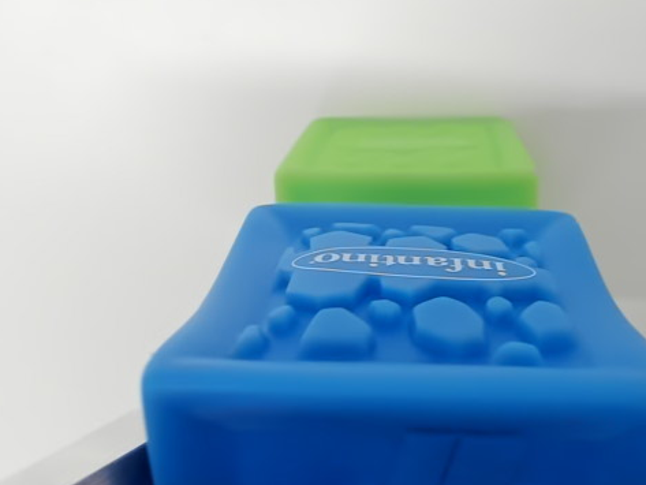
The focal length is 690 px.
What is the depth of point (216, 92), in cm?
19.1
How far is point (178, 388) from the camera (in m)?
0.070
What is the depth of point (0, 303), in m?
0.209
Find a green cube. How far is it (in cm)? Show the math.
Pixel: (344, 160)
Edge pixels: (286, 157), (533, 163)
Size in the image = sqrt((533 - 286)^2 + (163 - 157)^2) = 247 px
Actual size ≈ 5.4 cm
Depth = focal length * actual size / size in the image = 690 * 5.4 / 247 = 15.1 cm
